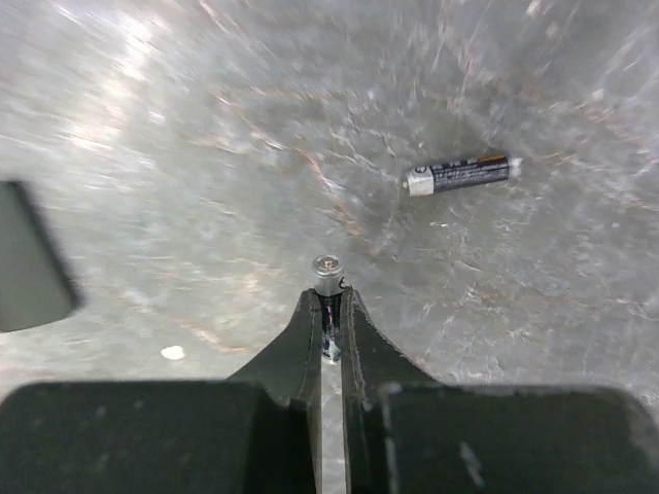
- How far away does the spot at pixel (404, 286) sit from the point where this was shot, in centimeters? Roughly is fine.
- 19 cm
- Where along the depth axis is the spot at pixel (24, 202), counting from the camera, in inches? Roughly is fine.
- 7 in
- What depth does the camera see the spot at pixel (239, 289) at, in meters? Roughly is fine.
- 0.19 m
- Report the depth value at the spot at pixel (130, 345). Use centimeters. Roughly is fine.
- 19 cm
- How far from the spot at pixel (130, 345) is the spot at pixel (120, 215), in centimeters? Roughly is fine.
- 6 cm
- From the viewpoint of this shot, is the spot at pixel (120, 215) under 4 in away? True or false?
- false
